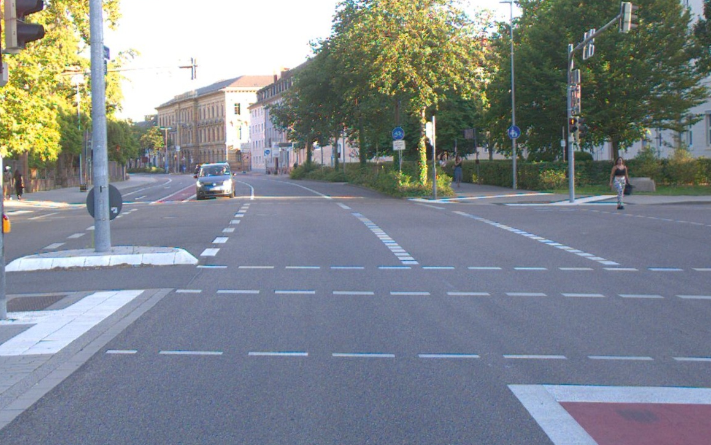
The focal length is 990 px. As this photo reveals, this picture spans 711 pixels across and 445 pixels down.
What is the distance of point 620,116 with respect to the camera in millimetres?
44835

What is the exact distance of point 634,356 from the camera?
26.8 feet

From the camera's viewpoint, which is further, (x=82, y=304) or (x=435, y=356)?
(x=82, y=304)

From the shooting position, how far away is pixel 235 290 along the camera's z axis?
1211 cm

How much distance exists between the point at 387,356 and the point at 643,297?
5077 mm

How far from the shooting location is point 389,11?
41.7 m

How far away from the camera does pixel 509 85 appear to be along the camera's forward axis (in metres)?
52.4

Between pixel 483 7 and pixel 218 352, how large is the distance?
35.0m

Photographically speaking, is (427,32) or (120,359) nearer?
(120,359)

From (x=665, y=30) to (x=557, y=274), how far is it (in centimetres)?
3331

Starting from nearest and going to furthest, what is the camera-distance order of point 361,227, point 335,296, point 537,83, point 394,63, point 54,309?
point 54,309, point 335,296, point 361,227, point 394,63, point 537,83

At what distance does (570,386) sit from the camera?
22.8 feet

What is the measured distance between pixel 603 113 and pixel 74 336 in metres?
38.4

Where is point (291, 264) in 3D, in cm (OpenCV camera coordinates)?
(-100, 62, 1546)

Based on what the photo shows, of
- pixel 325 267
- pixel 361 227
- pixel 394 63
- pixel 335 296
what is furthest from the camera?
pixel 394 63

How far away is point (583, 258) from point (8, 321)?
9.84 m

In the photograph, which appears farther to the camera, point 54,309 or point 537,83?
point 537,83

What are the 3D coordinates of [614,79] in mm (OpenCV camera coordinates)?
(12130, -6395, 46556)

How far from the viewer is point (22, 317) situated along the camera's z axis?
33.0ft

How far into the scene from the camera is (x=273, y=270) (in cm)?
1444

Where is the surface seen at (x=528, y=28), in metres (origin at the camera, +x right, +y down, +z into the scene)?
(8.46, -9.04, 48.23)

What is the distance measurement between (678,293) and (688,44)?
3776 cm

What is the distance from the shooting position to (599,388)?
275 inches
